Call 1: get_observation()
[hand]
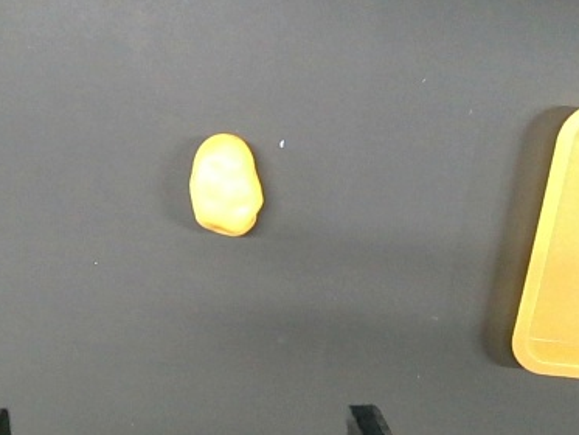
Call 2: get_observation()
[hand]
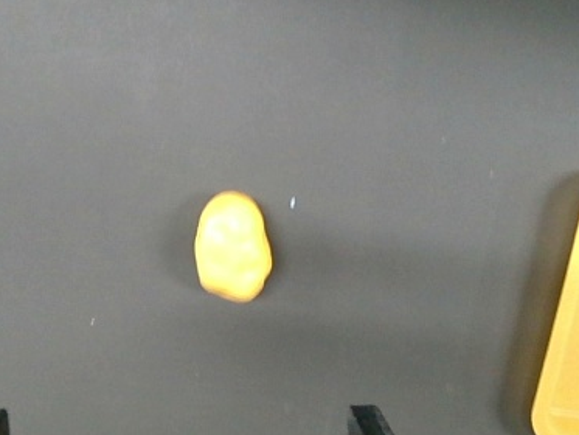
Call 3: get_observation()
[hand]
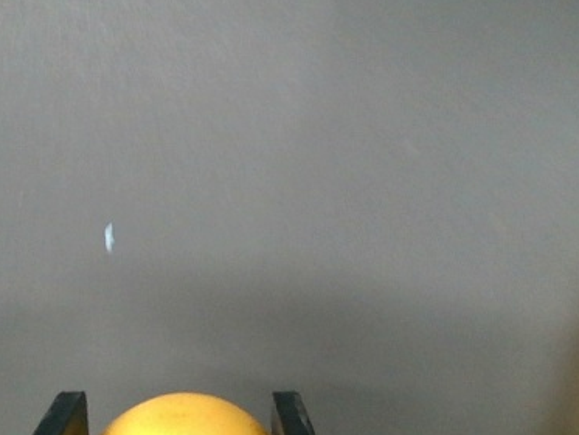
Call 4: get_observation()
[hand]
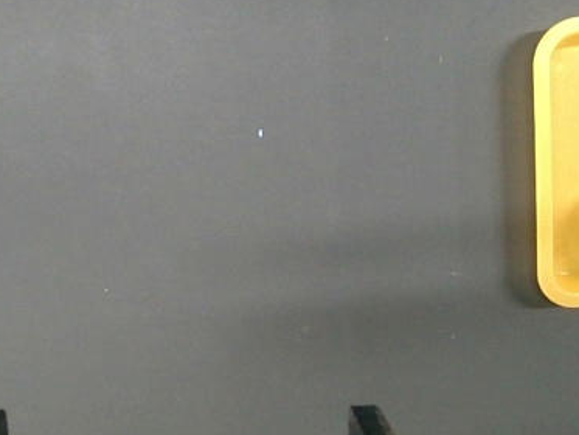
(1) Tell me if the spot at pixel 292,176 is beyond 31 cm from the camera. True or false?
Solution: True
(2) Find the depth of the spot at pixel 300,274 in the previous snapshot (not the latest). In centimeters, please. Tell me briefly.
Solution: Maybe 28.4 cm.
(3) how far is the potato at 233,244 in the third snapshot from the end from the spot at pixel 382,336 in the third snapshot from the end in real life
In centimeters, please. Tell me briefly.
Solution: roughly 17.6 cm
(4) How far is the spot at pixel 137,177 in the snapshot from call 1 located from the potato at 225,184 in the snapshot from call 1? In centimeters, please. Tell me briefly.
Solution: Around 9.7 cm.
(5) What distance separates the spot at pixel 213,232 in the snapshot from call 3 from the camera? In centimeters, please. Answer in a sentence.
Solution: The camera is 27.8 cm from the spot at pixel 213,232 in the snapshot from call 3.
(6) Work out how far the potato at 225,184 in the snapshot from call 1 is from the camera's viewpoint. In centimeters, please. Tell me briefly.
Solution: 53.4 cm.
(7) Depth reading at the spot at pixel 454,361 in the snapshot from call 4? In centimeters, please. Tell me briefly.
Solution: Somewhere near 62.8 cm.
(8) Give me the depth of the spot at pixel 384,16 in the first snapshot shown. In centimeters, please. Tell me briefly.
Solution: Around 55.7 cm.
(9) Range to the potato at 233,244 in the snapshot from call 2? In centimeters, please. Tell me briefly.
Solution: 50.4 cm, roughly.
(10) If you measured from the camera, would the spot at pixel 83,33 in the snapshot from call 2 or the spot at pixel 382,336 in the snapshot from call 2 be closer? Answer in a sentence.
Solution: The spot at pixel 83,33 in the snapshot from call 2 is nearer.
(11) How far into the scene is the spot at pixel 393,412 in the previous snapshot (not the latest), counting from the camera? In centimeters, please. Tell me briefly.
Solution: Around 29.6 cm.
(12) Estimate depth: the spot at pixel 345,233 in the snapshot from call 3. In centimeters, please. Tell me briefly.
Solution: Maybe 28.4 cm.
